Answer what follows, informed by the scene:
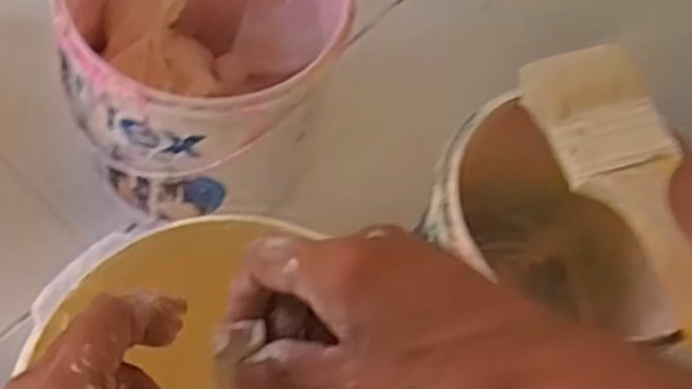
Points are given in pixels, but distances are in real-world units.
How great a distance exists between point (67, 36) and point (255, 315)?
230 mm

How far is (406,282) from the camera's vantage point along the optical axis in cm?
29.1

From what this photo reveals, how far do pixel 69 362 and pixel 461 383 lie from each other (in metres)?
0.132

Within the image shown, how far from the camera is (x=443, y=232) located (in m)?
0.499

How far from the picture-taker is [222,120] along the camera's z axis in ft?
1.564

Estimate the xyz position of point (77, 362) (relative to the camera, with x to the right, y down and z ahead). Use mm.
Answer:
(-92, 58, 277)

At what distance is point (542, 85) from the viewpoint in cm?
53.9

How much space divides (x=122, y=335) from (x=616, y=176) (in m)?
0.325

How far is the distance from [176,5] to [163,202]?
5.49 inches

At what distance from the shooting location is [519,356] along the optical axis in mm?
278

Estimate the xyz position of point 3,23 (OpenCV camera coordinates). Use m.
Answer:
(-0.302, -0.153, 0.703)

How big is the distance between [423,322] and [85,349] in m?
0.117

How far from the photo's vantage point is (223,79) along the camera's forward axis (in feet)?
2.160

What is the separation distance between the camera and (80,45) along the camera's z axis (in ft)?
1.531

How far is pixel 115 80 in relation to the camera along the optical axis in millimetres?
463

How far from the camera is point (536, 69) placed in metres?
0.543

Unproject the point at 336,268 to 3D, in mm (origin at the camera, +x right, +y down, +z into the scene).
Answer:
(-4, 26, 297)

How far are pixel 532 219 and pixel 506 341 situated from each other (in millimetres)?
411

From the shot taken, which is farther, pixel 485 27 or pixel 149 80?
pixel 485 27
